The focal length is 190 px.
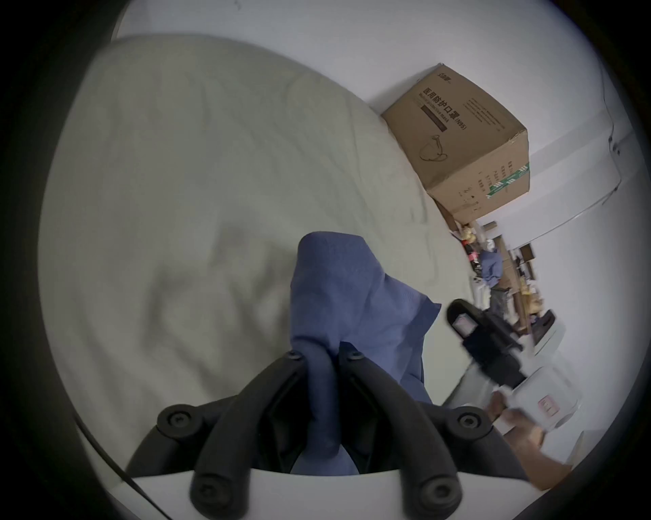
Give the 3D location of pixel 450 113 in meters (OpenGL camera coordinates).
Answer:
(0.521, 0.622, -0.535)

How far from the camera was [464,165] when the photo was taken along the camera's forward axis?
519 mm

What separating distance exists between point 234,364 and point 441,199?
2.867 feet

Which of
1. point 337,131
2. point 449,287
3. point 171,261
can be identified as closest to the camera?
point 171,261

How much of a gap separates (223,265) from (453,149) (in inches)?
32.37

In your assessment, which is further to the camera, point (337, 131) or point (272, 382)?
point (337, 131)

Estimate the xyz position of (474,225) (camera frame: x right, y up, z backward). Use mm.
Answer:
(941, 220, -968)

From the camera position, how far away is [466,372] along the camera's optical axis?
1.185 ft

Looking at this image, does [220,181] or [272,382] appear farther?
[220,181]

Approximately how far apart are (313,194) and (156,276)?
0.653ft

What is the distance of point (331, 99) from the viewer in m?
0.46

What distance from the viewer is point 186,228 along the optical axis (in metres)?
0.13

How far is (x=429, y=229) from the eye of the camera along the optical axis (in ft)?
1.57

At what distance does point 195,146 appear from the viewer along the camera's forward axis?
0.16 meters

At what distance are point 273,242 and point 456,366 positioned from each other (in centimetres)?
46.9

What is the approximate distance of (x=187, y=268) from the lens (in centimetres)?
12.6

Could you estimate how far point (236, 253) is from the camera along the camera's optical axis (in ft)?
0.51

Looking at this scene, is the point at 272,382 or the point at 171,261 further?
the point at 171,261

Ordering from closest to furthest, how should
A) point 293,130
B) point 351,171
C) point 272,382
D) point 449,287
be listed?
point 272,382, point 293,130, point 351,171, point 449,287

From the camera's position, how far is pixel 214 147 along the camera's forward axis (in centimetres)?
17.3

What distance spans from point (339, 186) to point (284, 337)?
0.756ft

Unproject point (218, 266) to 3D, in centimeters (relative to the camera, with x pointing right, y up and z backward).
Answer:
(-8.8, -0.5, -14.2)

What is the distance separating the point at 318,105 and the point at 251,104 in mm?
215
